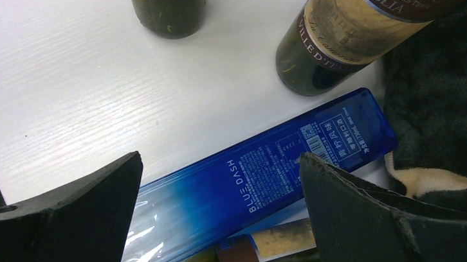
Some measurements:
Suppose the camera sits at the origin with axes x right, y down, z forward. Where, in inches, is the label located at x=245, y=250?
(0.6, 3.5, 7.8)
What are the components, in inches, of the vector that starts at the fingertips and ends at the blue bottle? Use camera axes x right, y down, z forward.
(-0.4, 1.5, 2.1)
